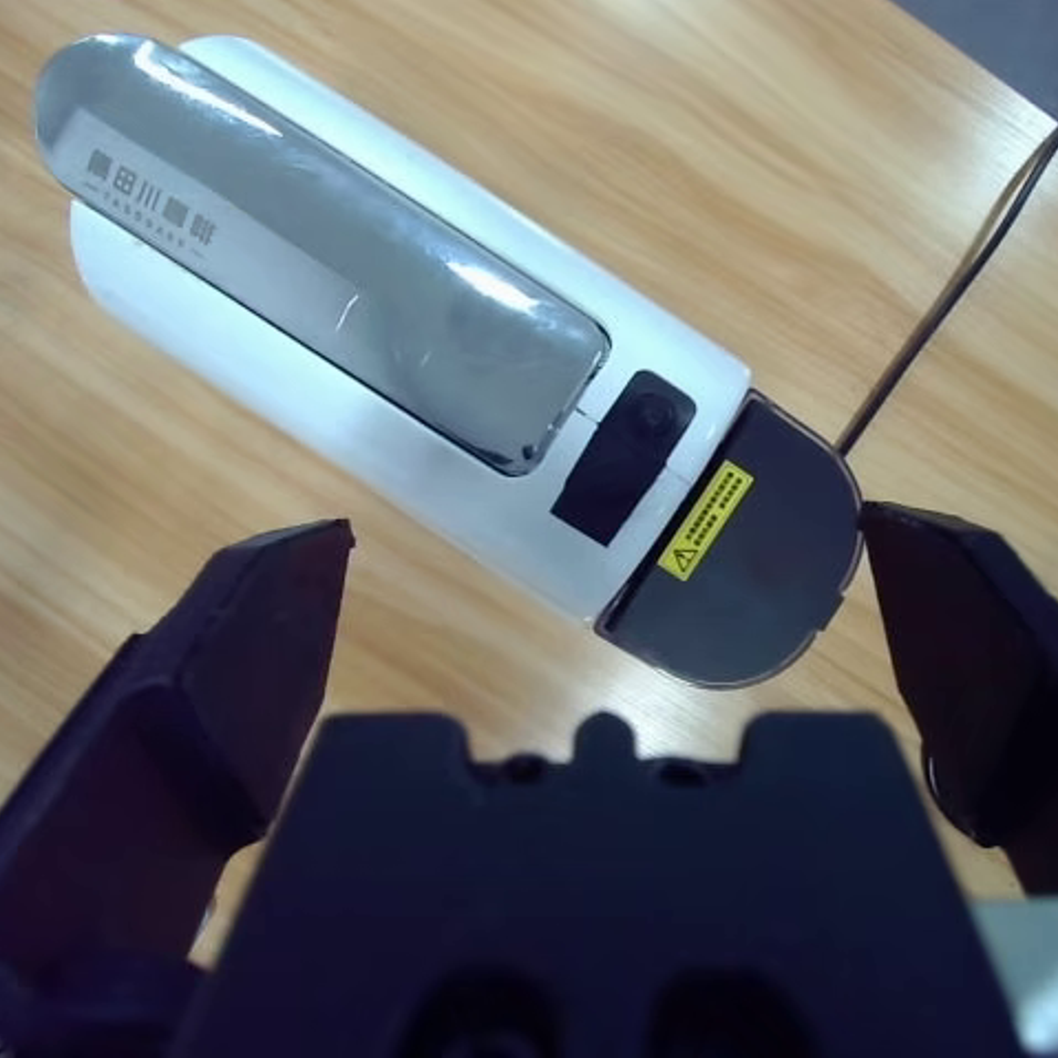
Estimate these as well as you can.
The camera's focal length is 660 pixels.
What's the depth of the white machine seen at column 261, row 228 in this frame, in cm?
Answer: 17.5
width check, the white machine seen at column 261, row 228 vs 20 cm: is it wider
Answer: Nope.
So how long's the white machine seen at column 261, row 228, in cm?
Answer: 28.2
